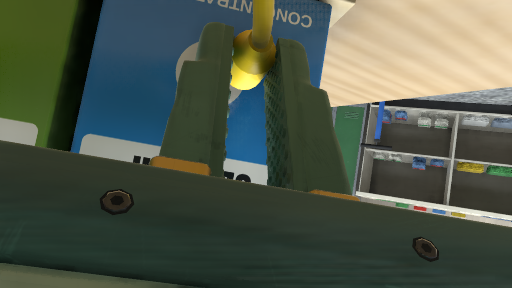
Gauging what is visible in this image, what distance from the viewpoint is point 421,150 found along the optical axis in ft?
12.94

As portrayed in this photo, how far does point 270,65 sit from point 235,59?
0.040 ft

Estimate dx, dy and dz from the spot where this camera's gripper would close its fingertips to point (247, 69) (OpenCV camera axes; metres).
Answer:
(-0.001, 0.007, -0.012)

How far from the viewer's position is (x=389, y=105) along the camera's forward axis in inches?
140.56

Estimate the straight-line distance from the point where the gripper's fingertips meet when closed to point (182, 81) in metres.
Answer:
0.05

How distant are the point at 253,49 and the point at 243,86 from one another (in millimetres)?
31

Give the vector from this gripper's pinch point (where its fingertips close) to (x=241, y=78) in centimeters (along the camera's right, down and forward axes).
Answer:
(-0.3, 0.9, -0.3)

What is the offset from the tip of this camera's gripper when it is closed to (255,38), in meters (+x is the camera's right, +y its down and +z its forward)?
(0.002, 0.001, -0.029)

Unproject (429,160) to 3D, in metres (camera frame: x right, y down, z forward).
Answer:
(1.517, 0.144, 3.532)

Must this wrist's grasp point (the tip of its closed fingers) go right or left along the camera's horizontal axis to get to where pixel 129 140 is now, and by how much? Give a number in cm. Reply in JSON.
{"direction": "left", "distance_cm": 5.5}

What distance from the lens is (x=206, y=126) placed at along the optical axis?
0.10 m

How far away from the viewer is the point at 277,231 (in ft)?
0.21

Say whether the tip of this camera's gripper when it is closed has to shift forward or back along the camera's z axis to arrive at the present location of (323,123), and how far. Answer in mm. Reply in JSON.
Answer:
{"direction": "back", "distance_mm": 39}

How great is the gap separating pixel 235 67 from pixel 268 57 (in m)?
0.01

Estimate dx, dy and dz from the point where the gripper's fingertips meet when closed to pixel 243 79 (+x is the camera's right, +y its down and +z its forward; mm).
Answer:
(-2, 9, -3)

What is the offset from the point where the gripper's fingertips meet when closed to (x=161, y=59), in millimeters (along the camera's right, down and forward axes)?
(-42, -7, 40)

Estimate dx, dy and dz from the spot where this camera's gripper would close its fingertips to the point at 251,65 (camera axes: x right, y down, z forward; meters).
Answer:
(0.001, 0.006, -0.013)

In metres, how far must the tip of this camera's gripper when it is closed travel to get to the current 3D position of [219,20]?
0.06

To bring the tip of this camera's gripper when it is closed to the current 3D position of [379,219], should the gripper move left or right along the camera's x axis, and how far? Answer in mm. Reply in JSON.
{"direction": "right", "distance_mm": 24}

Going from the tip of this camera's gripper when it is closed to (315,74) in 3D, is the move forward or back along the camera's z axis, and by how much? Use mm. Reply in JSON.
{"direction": "forward", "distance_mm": 54}
